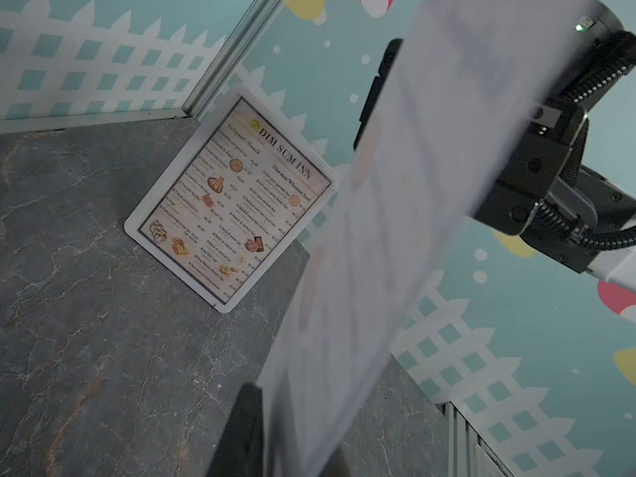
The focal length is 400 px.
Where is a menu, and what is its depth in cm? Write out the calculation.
Location: (250, 183)
Edges: (178, 264), (286, 140)
Apparent span = sqrt((286 - 178)^2 + (264 - 140)^2) = 164 px
Physical span ≈ 19.3 cm
Depth = focal length * physical span / apparent span = 400 * 19.3 / 164 = 47.1 cm
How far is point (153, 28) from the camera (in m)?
0.589
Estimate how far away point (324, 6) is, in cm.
71.1
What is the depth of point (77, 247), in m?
0.428
